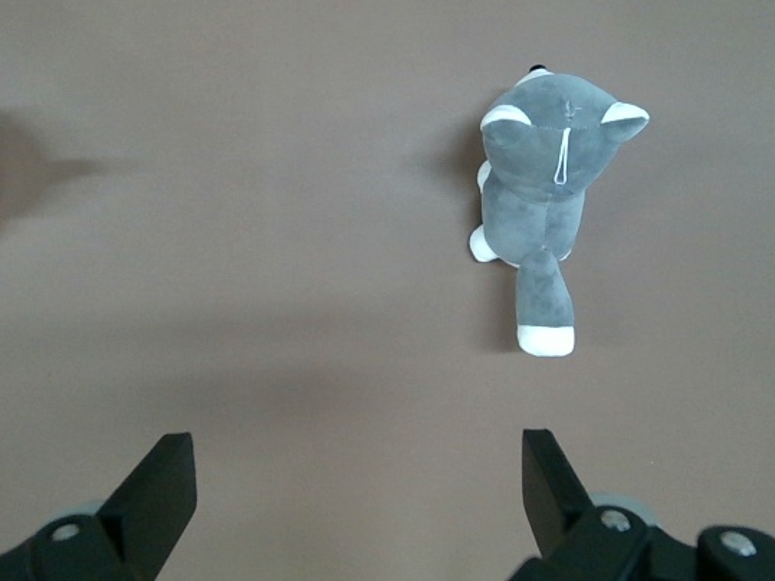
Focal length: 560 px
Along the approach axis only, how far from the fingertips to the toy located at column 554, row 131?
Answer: 31 cm.
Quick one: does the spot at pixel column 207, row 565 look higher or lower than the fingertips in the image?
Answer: Lower.
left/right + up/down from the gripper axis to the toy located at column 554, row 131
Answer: Right: 14 cm and up: 11 cm.
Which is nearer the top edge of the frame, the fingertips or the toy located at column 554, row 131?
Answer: The toy located at column 554, row 131.
